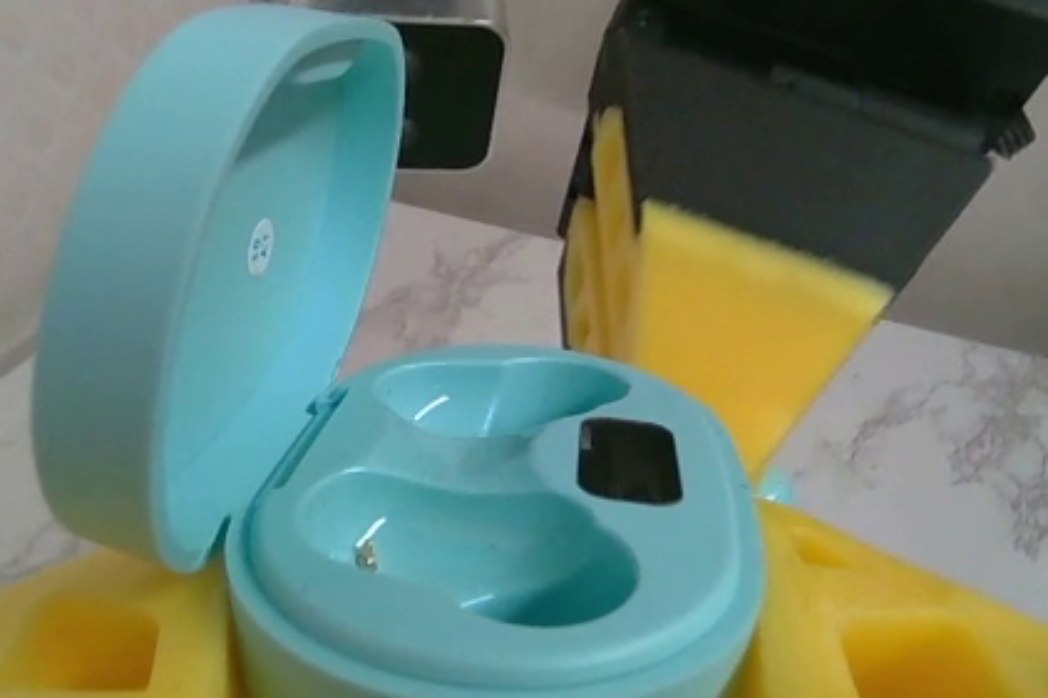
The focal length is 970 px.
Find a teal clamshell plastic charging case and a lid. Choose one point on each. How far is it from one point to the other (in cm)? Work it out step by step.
Teal clamshell plastic charging case: at (490, 550), depth ≈ 7.5 cm
Lid: at (271, 197), depth ≈ 8.8 cm
Offset across the image ≈ 3.5 cm
Depth offset = 8.8 - 7.5 = 1.3 cm
Straight-line distance = √(offset across the image² + depth offset²) = √(3.5² + 1.3²) = 3.7 cm
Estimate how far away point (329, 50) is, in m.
0.079
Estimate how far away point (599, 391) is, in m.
0.098
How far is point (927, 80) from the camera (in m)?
0.151
